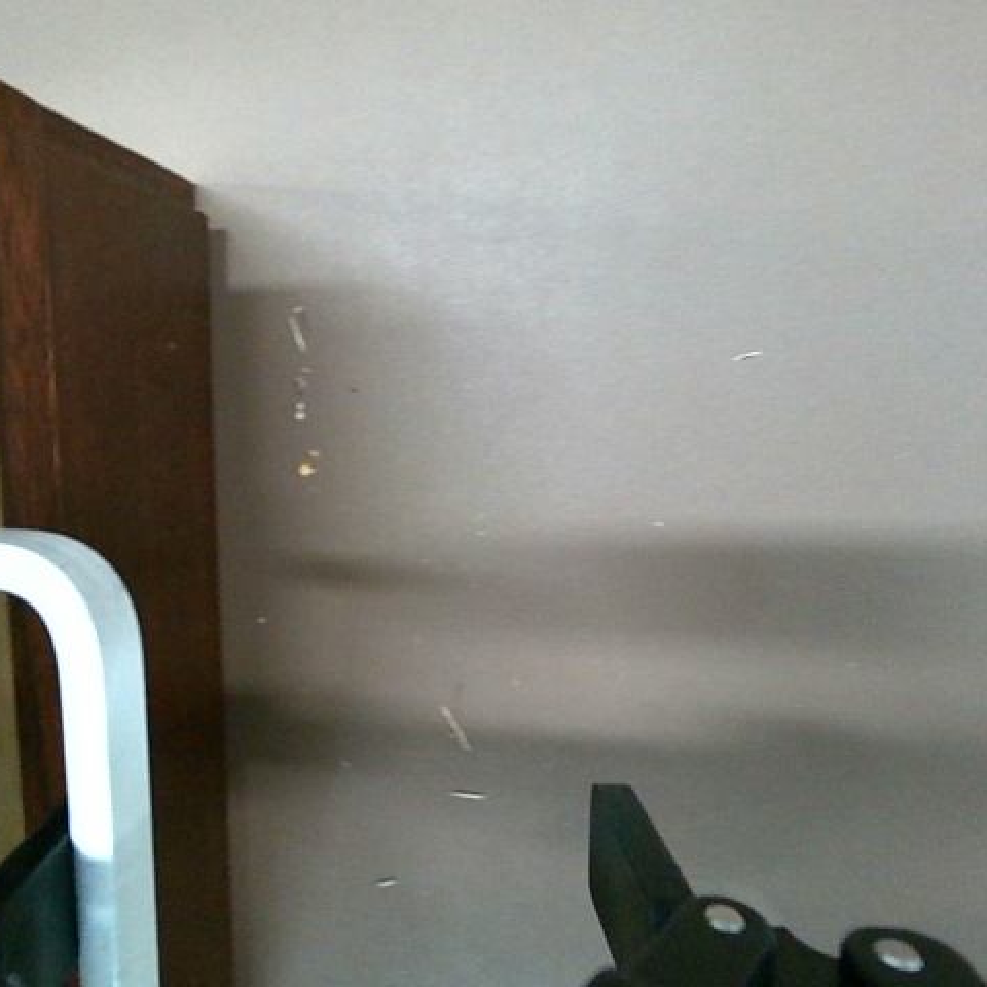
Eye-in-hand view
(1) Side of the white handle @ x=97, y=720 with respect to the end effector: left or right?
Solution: left
